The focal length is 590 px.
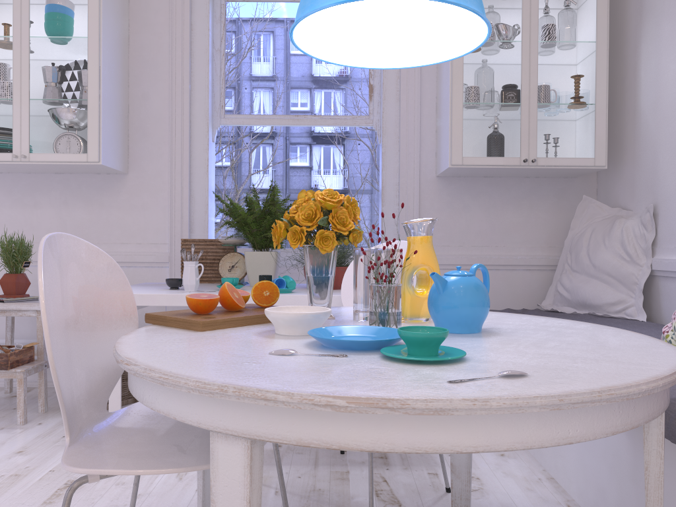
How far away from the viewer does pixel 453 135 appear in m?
3.02

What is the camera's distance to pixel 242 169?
675 centimetres

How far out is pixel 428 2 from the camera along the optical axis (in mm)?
1824

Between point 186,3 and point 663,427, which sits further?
point 186,3

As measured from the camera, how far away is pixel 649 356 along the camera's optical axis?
103 centimetres

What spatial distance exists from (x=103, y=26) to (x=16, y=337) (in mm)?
1833

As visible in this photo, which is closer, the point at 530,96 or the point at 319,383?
the point at 319,383

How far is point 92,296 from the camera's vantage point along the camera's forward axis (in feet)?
4.24

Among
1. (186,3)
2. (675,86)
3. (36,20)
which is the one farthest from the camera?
(186,3)

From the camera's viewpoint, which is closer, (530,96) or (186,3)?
(530,96)

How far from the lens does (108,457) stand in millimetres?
1060

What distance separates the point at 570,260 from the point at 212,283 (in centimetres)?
194

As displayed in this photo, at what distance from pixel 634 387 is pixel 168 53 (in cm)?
324

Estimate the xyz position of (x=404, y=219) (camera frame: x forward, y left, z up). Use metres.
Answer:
(3.42, -0.39, 0.20)

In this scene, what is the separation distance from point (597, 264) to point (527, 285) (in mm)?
528

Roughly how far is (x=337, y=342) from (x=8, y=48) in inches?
112

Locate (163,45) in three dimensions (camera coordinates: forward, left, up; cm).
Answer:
(341, 102, 121)

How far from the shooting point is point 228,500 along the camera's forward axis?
835mm

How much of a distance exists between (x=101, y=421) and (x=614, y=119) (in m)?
3.02

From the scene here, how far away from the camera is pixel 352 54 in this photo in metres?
1.91

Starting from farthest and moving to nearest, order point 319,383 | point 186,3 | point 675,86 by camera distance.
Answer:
point 186,3
point 675,86
point 319,383

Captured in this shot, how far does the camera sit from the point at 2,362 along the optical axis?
2.62 metres

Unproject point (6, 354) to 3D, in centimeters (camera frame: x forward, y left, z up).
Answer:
(262, 149, -45)
